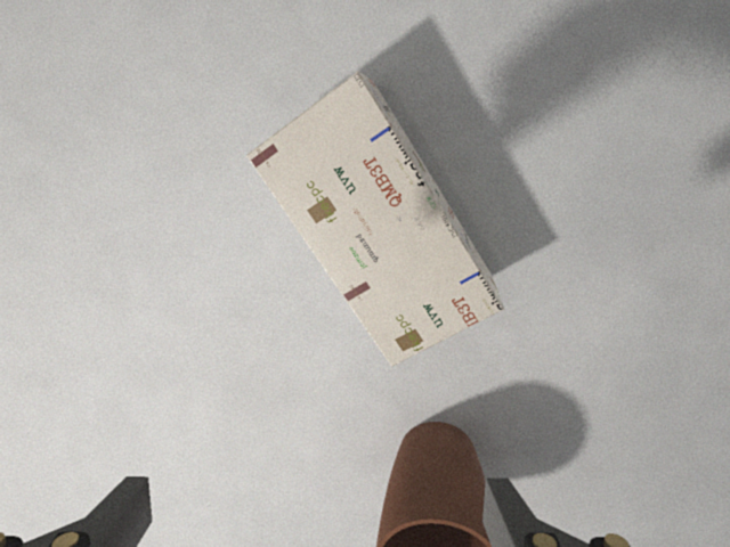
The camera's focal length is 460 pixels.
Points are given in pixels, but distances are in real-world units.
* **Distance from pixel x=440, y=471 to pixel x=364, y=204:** 14.8 centimetres
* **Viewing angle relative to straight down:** 20°
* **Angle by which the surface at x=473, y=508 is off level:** 89°
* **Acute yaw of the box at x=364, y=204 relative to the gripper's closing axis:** 56°
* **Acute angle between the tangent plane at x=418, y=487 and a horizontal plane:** 88°
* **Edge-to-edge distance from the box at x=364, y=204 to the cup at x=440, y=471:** 6.4 centimetres
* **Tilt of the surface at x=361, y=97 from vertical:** 90°
